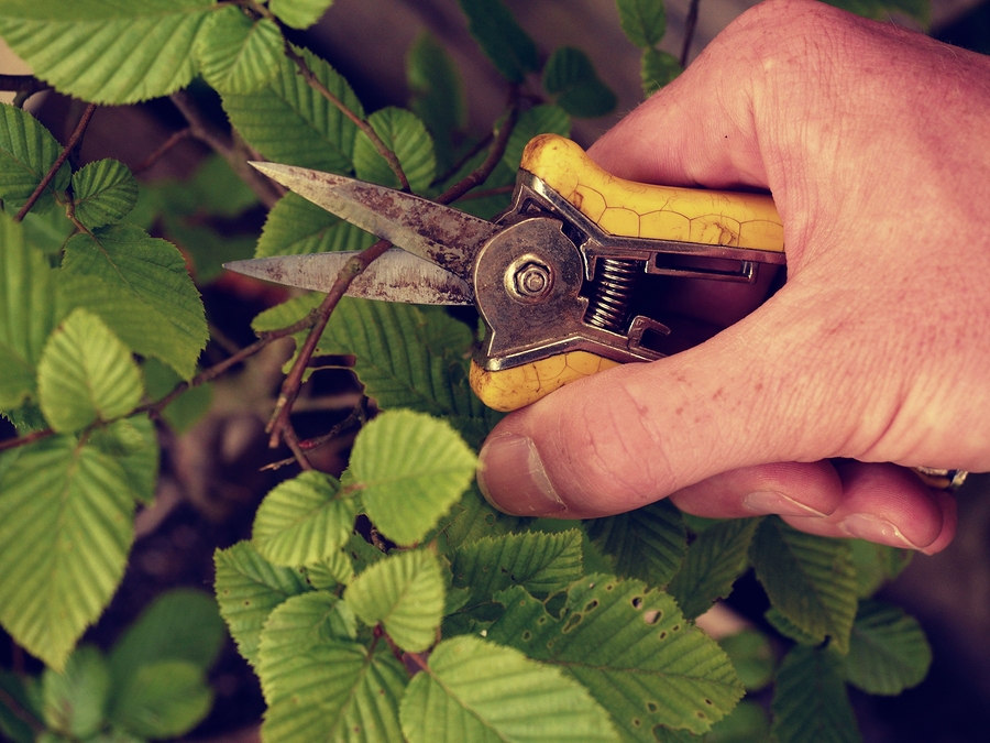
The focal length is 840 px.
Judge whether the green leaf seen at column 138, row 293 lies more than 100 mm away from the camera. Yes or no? Yes.
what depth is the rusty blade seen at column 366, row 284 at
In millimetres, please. 175 mm, roughly.
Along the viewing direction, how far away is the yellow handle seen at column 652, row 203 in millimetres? About 180 mm.
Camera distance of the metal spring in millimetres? Around 184 mm.
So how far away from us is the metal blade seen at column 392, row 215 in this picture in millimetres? About 169 mm from the camera.
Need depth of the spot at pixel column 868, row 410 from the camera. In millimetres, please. Somewhere near 169 mm.
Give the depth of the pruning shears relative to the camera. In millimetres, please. It's about 177 mm away.
